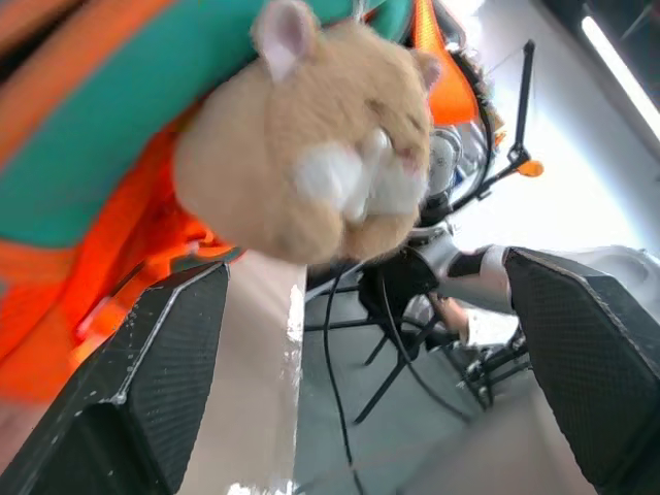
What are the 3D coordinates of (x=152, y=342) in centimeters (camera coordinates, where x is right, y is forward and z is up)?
(-2.8, 6.3, -1.5)

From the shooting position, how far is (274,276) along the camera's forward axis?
453mm

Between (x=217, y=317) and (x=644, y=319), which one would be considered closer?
(x=644, y=319)

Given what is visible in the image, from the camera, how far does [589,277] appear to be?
76mm

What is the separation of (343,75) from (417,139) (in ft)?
0.097

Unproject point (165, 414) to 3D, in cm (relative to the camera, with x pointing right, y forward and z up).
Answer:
(-2.7, 6.7, -2.7)

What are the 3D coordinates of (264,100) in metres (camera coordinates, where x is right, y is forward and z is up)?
(-0.018, 0.112, 0.041)

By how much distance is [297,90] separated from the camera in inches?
4.38

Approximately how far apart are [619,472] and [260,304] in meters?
0.356

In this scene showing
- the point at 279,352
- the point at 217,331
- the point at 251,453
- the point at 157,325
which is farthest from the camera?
the point at 279,352

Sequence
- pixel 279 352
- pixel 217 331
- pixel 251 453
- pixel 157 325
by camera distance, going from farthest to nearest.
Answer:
1. pixel 279 352
2. pixel 251 453
3. pixel 217 331
4. pixel 157 325

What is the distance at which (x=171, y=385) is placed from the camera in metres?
0.069

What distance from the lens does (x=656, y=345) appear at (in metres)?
0.061

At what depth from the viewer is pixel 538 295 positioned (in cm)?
8.8

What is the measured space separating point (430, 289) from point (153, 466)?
39.1cm

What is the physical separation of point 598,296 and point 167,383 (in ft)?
0.249

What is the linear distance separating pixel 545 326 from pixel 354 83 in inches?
3.17

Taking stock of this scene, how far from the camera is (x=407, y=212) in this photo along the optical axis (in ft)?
0.447

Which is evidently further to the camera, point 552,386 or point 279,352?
point 279,352

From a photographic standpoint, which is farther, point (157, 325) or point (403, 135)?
point (403, 135)

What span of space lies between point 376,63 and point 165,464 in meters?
0.113

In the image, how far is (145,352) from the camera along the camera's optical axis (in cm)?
6.2

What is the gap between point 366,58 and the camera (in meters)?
0.119
